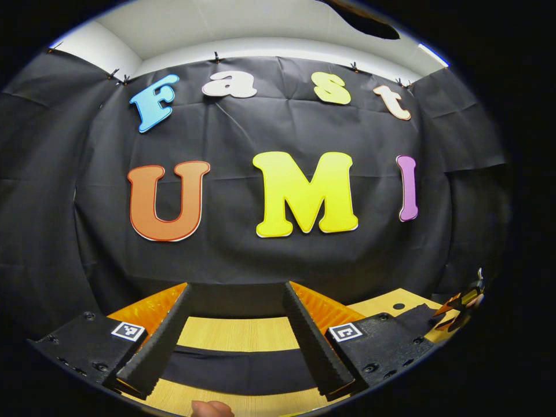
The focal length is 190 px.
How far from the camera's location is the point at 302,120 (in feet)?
1.826

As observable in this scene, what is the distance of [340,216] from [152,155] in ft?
2.107

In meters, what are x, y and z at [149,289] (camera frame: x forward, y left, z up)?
(0.456, 0.416, -0.318)

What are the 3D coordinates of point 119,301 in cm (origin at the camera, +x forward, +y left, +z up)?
(42.2, 58.1, -41.5)

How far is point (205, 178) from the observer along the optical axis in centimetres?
49.7

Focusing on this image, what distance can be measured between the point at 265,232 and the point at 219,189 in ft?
0.633

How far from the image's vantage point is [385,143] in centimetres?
61.5

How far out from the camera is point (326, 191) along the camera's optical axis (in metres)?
0.567

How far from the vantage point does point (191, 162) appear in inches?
19.18

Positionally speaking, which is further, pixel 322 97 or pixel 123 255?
pixel 322 97

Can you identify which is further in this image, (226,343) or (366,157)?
(366,157)

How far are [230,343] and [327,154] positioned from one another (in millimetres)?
728

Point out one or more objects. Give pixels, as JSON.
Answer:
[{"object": "jeans", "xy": [238, 368]}]

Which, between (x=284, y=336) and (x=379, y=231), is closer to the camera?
(x=284, y=336)

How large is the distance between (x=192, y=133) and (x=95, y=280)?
70.3 centimetres

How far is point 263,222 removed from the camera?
0.524 metres

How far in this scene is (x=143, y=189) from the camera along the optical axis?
45.5cm

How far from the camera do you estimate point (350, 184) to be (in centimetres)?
57.4
